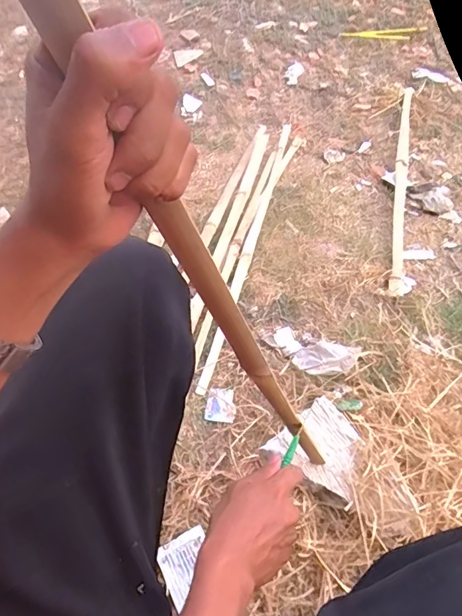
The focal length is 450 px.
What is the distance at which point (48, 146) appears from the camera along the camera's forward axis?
0.178 m

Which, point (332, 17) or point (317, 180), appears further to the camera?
point (332, 17)

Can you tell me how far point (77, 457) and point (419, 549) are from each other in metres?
0.284

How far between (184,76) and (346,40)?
1.859 feet

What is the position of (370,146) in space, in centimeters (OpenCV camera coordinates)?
(37.6, -43.5, 120.3)

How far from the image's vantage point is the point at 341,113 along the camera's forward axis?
4.234ft

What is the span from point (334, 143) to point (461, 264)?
481mm

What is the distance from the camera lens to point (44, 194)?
0.197 m

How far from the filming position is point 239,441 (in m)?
0.715

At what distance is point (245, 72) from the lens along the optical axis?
141.8 cm

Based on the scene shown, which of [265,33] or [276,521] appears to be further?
[265,33]

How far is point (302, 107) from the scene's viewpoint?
4.325ft

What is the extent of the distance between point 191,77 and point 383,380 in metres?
1.142

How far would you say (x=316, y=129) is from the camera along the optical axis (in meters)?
1.249

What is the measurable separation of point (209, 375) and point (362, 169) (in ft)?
2.328

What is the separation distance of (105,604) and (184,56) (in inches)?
59.82

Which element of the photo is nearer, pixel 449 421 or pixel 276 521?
pixel 276 521

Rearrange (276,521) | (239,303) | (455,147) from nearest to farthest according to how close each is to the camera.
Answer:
1. (276,521)
2. (239,303)
3. (455,147)

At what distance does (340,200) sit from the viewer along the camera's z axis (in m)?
1.087

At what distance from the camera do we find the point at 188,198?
110.6 cm

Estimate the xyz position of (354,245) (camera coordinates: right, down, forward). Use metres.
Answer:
(0.271, -0.138, 0.984)

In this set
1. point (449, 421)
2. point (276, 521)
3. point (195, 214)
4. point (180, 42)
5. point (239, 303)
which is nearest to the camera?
point (276, 521)

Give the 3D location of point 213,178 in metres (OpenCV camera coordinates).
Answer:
(-0.044, -0.326, 1.129)
